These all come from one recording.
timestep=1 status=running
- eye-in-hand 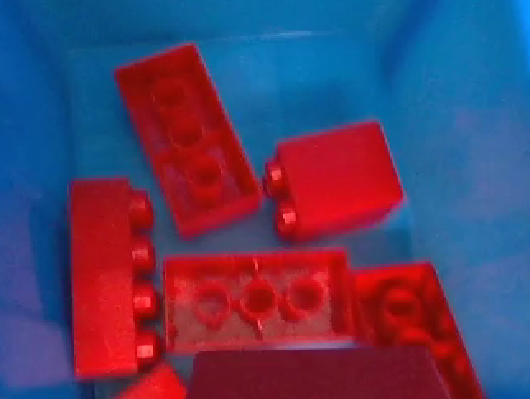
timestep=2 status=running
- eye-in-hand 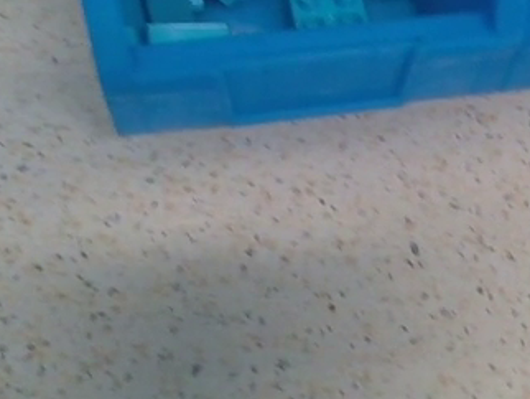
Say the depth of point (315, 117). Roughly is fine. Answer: 282 mm
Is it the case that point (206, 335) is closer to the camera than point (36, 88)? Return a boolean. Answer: true
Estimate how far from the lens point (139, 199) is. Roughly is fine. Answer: 263 mm
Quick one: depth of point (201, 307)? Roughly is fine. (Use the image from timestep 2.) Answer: 238 mm
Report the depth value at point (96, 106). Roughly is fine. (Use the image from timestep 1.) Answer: 258 mm
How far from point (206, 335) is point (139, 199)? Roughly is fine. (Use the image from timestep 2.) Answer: 65 mm
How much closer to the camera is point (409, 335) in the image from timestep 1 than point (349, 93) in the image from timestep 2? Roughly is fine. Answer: 38 mm
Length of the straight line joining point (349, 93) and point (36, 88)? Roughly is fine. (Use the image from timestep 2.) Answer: 141 mm
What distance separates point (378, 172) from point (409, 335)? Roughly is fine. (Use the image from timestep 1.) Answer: 58 mm
